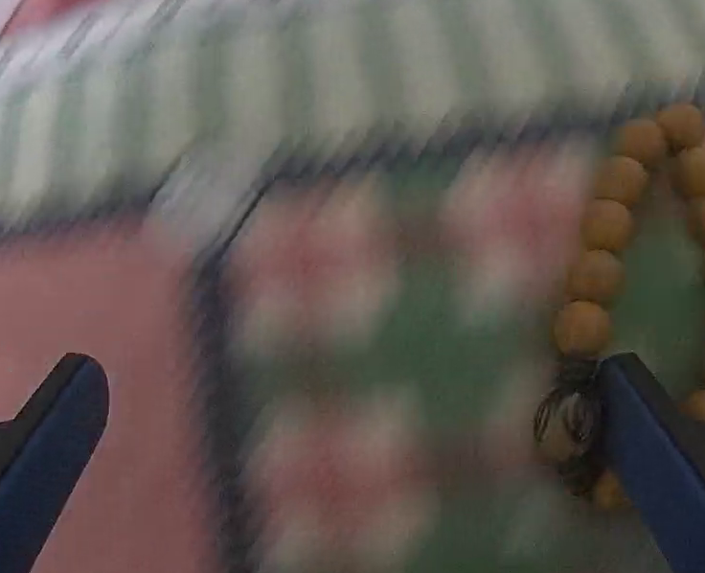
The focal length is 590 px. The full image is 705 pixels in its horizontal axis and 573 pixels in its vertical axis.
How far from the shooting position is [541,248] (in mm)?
120

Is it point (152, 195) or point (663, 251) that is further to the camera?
point (152, 195)

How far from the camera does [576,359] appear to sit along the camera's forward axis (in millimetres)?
111

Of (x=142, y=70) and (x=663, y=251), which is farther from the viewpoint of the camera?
(x=142, y=70)

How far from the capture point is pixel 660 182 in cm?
11.9

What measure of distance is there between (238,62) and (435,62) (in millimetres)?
50

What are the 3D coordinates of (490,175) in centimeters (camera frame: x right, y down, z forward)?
(3.0, -2.4, 12.6)

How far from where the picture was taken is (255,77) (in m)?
0.141

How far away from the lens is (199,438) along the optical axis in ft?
0.389

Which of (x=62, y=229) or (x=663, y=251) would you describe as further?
(x=62, y=229)

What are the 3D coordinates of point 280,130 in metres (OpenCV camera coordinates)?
(-0.017, -0.036, 0.135)

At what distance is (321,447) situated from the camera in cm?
11.5

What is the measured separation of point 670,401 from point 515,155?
0.210ft

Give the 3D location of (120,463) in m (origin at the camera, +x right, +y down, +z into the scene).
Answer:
(-0.050, 0.040, 0.119)

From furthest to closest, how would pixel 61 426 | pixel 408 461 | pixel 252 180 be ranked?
pixel 252 180 → pixel 408 461 → pixel 61 426

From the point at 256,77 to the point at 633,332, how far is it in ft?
0.351

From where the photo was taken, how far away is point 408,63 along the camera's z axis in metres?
0.136

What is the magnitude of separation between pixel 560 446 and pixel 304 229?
0.070m

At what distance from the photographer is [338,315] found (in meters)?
0.122

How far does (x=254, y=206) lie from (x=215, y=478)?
0.198ft

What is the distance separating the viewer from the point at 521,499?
10.7 cm

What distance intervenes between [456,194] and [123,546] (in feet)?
0.348

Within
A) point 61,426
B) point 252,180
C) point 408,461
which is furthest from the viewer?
point 252,180
